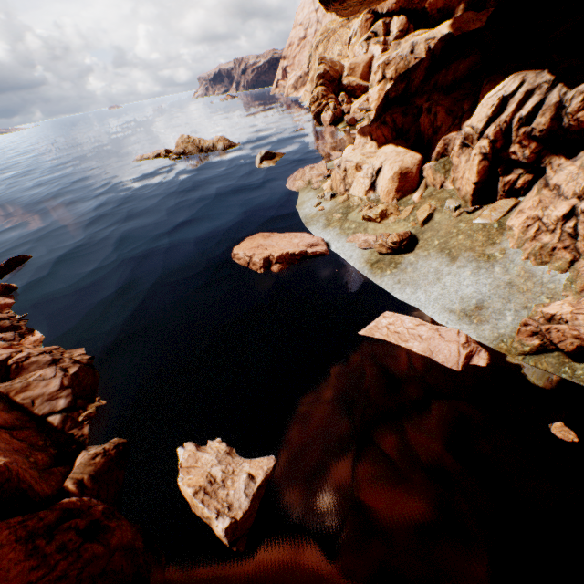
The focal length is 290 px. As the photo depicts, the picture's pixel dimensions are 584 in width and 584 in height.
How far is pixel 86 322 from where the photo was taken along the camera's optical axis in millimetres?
14055

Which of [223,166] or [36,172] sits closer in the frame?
[223,166]

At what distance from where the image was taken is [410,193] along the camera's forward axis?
1507 cm

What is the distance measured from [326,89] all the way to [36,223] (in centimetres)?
3987

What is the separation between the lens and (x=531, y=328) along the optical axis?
28.8ft

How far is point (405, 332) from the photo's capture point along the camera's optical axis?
10.1 m

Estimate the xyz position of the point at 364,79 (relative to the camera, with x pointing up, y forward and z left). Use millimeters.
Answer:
(31038, 42719, -10613)

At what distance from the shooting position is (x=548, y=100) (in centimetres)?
945

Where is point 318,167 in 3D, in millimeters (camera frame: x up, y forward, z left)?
(10517, 24656, -2273)

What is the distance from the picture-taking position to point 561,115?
9414 millimetres

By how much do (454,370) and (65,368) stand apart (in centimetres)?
1333

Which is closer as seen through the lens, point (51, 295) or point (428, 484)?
point (428, 484)

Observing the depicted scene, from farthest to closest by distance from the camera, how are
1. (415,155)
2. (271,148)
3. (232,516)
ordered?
1. (271,148)
2. (415,155)
3. (232,516)

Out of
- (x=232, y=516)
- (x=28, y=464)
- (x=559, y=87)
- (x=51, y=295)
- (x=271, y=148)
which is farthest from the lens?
(x=271, y=148)

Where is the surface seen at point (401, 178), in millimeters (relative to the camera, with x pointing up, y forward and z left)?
(5714, 14688, -5531)

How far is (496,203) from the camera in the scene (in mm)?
11531

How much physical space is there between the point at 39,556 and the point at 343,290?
11.2m

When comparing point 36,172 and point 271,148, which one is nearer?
point 271,148

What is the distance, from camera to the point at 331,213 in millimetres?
18109

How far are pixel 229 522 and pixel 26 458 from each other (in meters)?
5.57

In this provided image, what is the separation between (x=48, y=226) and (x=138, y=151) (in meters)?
33.2

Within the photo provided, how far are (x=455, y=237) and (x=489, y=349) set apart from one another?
4.93 m

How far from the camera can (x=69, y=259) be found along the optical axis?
20.2 meters
